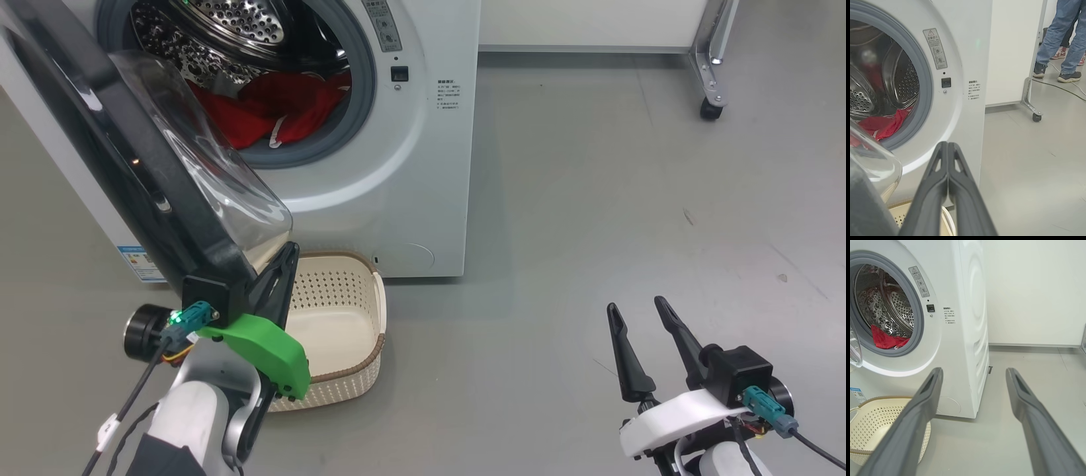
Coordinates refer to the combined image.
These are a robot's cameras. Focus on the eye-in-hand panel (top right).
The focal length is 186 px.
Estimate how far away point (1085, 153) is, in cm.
89.3
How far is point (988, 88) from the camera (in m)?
1.110
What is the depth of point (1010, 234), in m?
0.577
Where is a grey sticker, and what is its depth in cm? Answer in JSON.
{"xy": [935, 48], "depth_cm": 36.3}
